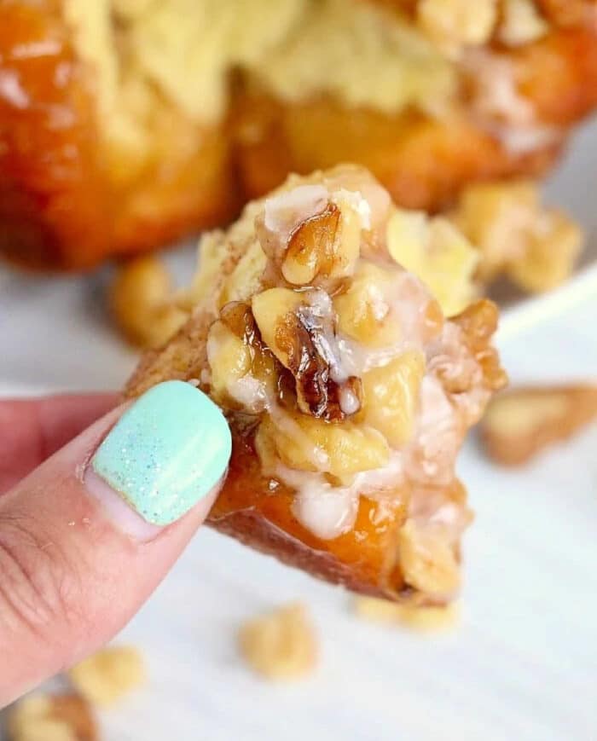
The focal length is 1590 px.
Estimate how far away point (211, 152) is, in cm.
24.1
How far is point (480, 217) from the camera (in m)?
0.232
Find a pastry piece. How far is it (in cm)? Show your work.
Pixel: (338, 384)
Edges: (293, 176), (385, 596)
Apparent size = √((385 - 293)² + (596 - 176)²) = 430 px
Actual size ≈ 4.3 cm
Distance from the camera = focal length × actual size / apparent size = 1590 × 4.3 / 430 = 15.9 cm
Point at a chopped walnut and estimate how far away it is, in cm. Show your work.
Pixel: (518, 235)
Edges: (460, 196), (570, 271)
Apparent size = √((570 - 460)² + (271 - 196)²) = 133 px
Actual size ≈ 2.0 cm
Distance from the camera = focal length × actual size / apparent size = 1590 × 2.0 / 133 = 23.9 cm
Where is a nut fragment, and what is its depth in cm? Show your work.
Pixel: (307, 350)
Edges: (275, 288), (343, 418)
Apparent size = √((343 - 275)² + (418 - 288)²) = 147 px
Actual size ≈ 1.4 cm
Distance from the camera = focal length × actual size / apparent size = 1590 × 1.4 / 147 = 15.1 cm
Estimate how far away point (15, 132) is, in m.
0.212
